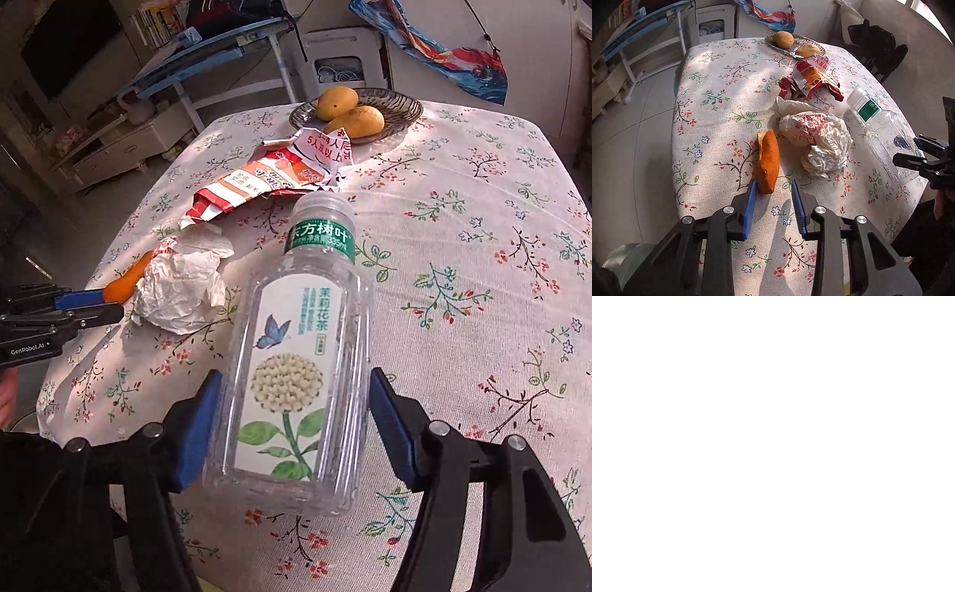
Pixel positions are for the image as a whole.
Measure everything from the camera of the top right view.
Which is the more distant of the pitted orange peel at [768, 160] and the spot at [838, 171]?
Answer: spot at [838, 171]
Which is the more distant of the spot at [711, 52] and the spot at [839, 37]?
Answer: spot at [839, 37]
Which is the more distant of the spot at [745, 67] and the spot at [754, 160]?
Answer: spot at [745, 67]
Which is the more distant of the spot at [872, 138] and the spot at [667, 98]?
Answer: spot at [667, 98]
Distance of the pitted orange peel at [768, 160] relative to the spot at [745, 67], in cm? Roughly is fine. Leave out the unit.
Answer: 18
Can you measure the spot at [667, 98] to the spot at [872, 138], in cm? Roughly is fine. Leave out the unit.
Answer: 103
